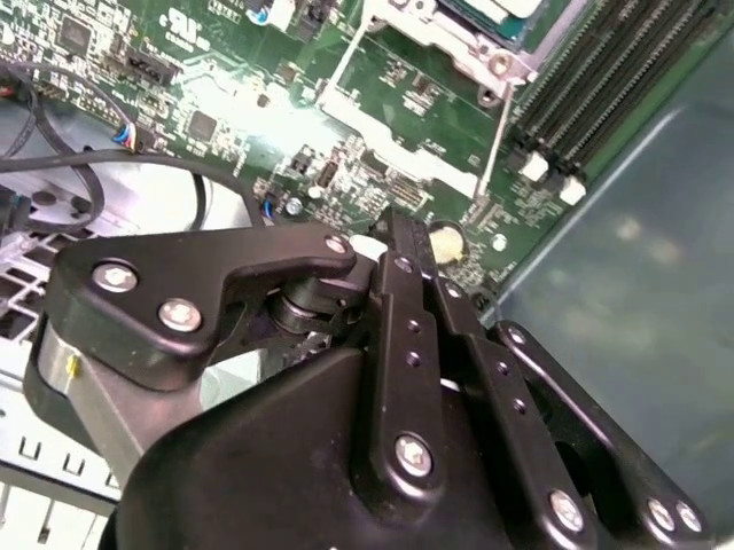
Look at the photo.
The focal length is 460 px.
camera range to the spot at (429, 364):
0.085 m
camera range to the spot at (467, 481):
0.073 m
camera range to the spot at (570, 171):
0.192 m
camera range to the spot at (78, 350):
0.069 m
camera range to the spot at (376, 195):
0.214 m
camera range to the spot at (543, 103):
0.187 m
